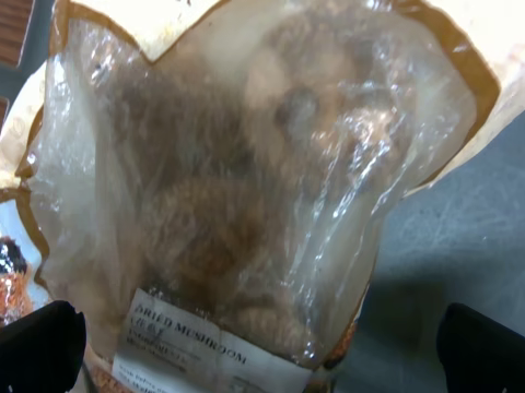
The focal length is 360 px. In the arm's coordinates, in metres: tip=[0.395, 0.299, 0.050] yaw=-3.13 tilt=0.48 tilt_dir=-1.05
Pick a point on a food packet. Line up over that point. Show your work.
Food packet: at (245, 120)
Spot straight below the gripper: (246, 323)
Offset right in the picture ≈ 0.001 m
Offset up in the picture ≈ 0.053 m
Picture right, in the arm's axes = (cos(yaw), sin(yaw)) = (cos(-3.13), sin(-3.13)) = (-1.000, -0.012)
Picture up, in the arm's axes = (-sin(yaw), cos(yaw)) = (0.012, -1.000)
Move = offset right * picture right + offset up * picture up = 0.001 * (-1.000, -0.012) + 0.053 * (0.012, -1.000) = (0.000, -0.053) m
Target = tip + move = (0.395, 0.299) + (0.000, -0.053) = (0.395, 0.246) m
Length of the move = sqrt(0.000^2 + (-0.053)^2) = 0.053 m
Lined up already (within 0.02 m)? 0.053 >= 0.02, so no
